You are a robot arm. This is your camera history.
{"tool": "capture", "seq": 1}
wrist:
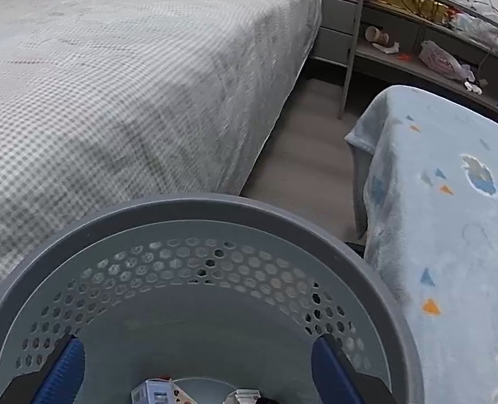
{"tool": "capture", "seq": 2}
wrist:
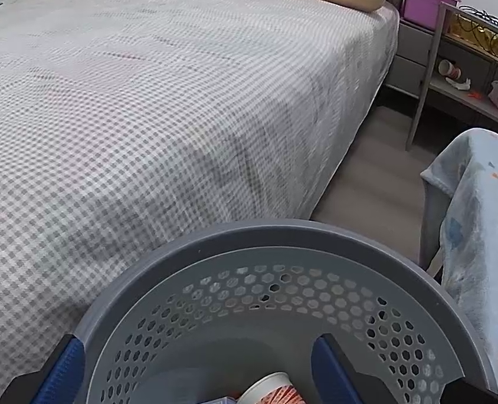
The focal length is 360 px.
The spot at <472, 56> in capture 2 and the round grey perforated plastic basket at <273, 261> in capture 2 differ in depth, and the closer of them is the round grey perforated plastic basket at <273, 261> in capture 2.
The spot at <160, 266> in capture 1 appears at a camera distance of 28.6 centimeters.
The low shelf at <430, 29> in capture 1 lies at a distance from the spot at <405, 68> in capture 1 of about 37.6 centimeters.
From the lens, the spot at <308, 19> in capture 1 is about 115.5 centimeters away.
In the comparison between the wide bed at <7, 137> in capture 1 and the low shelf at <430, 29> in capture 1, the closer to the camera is the wide bed.
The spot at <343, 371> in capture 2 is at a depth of 8.8 centimeters.
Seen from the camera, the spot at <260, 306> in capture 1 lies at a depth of 30.4 centimeters.
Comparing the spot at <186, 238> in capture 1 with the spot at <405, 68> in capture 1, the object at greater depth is the spot at <405, 68> in capture 1.
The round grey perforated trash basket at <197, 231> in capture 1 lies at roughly 27.3 centimeters from the camera.
